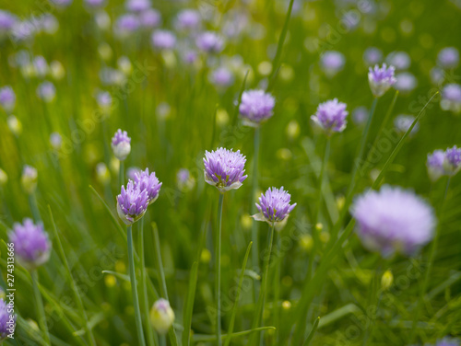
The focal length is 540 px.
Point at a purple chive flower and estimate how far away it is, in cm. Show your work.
Pixel: (393, 221)
Endpoints: (351, 211), (432, 230)
Size in pixels = sqrt((432 - 351)**2 + (230 - 211)**2) = 83 px
Real size ~ 3.3 cm
Depth = focal length * real size / size in pixels = 540 * 3.3 / 83 = 21.5 cm
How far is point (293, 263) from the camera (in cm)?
46.5
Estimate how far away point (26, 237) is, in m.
0.255
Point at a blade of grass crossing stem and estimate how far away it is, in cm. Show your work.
Pixel: (401, 144)
Endpoints: (372, 188), (437, 91)
Size in pixels = sqrt((437 - 372)**2 + (188 - 91)**2) = 117 px
Real size ~ 6.2 cm
Depth = focal length * real size / size in pixels = 540 * 6.2 / 117 = 28.6 cm
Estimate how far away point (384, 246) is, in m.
0.215
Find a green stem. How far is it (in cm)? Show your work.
Pixel: (254, 208)
Endpoints: (254, 300), (258, 127)
Size in pixels = sqrt((258 - 254)**2 + (300 - 127)**2) = 173 px
Real size ~ 11.9 cm
Depth = focal length * real size / size in pixels = 540 * 11.9 / 173 = 37.1 cm
